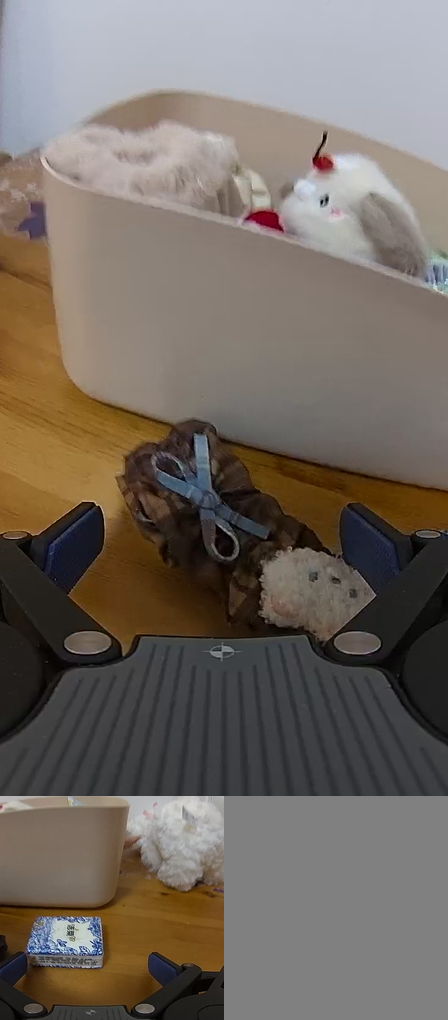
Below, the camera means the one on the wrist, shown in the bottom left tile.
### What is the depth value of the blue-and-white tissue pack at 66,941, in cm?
about 15.0 cm

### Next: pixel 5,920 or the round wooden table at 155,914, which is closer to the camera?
pixel 5,920

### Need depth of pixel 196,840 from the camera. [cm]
about 22.8 cm

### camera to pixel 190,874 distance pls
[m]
about 0.247 m

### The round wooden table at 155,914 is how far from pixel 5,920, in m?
about 0.176 m

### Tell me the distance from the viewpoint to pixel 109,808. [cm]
about 14.4 cm

